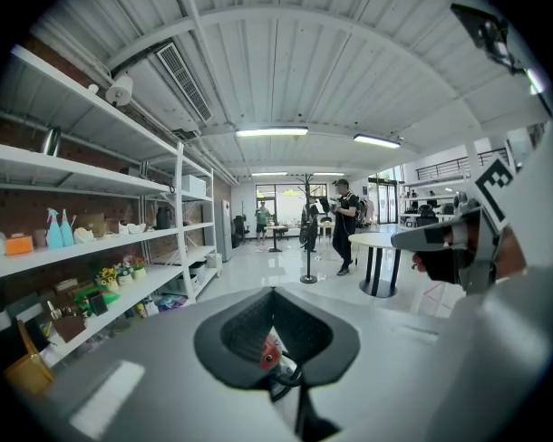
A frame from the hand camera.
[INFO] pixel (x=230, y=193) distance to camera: 5.26 m
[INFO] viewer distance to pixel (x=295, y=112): 1.97 m
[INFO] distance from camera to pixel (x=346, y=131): 2.27 m
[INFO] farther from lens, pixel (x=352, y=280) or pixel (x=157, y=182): pixel (x=352, y=280)
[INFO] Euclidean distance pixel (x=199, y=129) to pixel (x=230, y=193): 3.38 m
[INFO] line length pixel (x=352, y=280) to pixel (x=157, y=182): 3.19 m
